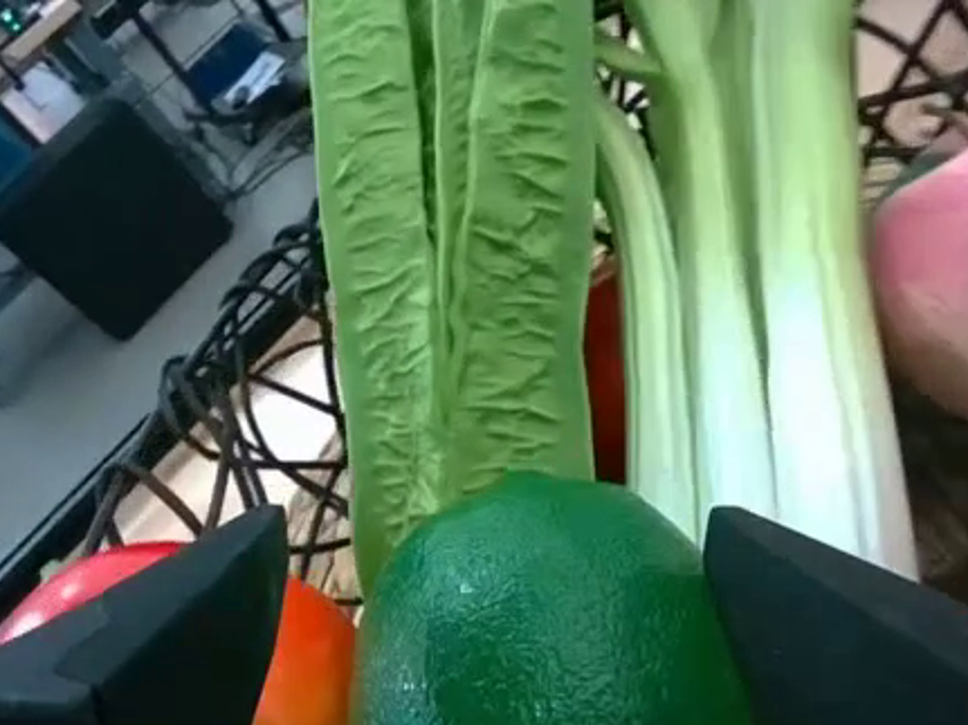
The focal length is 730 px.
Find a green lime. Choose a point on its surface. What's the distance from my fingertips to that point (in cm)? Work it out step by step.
Where the fingertips would meet: at (500, 538), depth ≈ 11.0 cm
Green lime: at (551, 654), depth ≈ 10.0 cm
Ahead = object depth - fingertip depth = 10.0 - 11.0 = -1.0 cm
Right of the fingertips ≈ 0.6 cm
Down from the fingertips ≈ 1.4 cm
Straight-line distance = sqrt(ahead^2 + right^2 + down^2) = sqrt((-1.0)^2 + 0.6^2 + 1.4^2) = 1.8 cm
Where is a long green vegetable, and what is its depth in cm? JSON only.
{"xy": [450, 250], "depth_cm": 16.6}
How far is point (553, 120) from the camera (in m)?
0.169
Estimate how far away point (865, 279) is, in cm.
14.9
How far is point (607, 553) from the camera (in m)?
0.108
